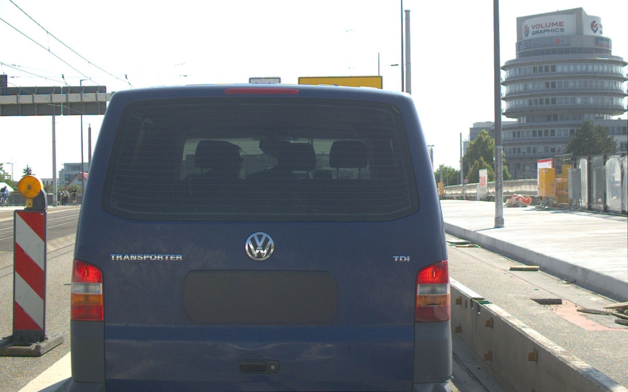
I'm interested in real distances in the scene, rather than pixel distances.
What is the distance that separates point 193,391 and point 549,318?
783cm

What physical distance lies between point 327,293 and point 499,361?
3.48 meters

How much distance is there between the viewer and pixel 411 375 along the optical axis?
503cm

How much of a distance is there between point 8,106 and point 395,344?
76969mm

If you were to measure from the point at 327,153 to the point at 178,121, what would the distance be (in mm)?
690

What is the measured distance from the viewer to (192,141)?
512cm

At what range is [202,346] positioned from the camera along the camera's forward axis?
4976 mm

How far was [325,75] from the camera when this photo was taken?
76.9 m

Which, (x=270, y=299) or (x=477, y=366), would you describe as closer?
(x=270, y=299)

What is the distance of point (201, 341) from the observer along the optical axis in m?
5.01

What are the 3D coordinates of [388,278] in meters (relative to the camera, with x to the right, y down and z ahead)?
(0.34, 0.39, 5.06)

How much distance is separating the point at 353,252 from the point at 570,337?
20.7 feet

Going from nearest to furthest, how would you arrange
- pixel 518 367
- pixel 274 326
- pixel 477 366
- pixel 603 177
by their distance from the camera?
1. pixel 274 326
2. pixel 518 367
3. pixel 477 366
4. pixel 603 177

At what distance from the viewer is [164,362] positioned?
16.3 ft

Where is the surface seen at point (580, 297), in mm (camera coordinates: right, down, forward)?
(3577, 1399, 14910)

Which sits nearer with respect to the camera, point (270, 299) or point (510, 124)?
point (270, 299)

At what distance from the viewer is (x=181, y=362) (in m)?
4.97

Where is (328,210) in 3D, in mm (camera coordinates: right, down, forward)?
(77, 84, 5075)

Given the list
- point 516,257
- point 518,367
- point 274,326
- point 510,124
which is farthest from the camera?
point 510,124

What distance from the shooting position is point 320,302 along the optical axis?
5.03 m

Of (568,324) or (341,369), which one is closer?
(341,369)

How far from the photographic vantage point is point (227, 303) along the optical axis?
5067mm

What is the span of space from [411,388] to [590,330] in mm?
6970
